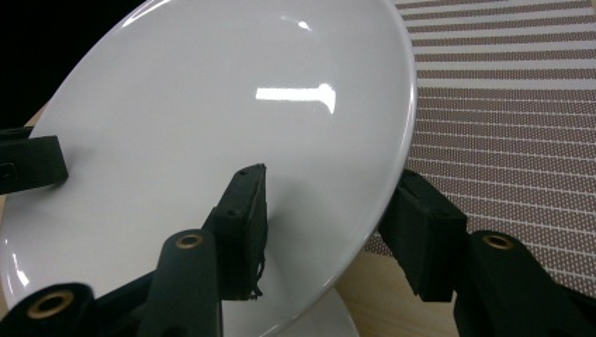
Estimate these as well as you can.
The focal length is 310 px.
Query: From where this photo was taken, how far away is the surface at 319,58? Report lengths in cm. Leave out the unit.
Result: 12.9
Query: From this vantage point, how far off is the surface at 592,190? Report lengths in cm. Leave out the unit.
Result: 18.0
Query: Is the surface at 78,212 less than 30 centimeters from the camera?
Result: yes
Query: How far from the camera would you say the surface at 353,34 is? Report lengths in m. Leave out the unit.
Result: 0.118
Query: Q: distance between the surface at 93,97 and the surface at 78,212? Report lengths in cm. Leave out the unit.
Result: 7.5
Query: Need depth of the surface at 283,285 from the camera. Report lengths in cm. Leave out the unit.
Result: 8.2
